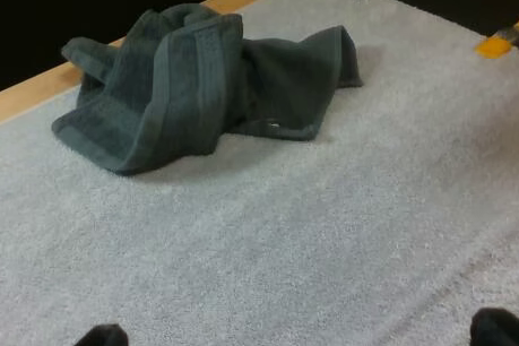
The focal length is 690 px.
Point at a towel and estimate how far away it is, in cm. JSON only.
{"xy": [183, 83], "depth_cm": 62.5}
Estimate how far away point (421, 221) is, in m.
0.56
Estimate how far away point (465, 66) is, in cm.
72.7
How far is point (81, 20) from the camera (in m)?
1.05
